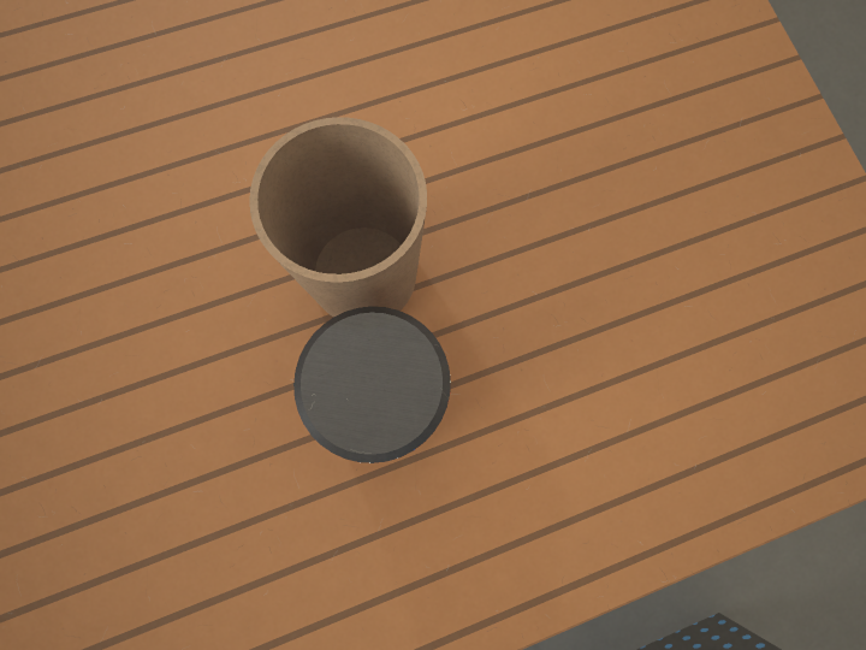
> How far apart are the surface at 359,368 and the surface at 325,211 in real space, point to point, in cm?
About 13.0 cm.
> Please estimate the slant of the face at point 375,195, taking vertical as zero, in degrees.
About 2 deg.
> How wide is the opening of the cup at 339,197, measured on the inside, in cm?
About 7.5 cm.
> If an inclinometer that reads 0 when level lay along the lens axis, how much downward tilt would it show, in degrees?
About 78 deg.
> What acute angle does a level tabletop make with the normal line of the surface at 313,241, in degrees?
About 2 deg.
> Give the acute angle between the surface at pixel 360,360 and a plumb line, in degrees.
About 90 deg.
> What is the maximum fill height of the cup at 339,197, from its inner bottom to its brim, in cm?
About 12.1 cm.
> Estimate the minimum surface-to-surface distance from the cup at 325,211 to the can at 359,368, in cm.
About 0.9 cm.
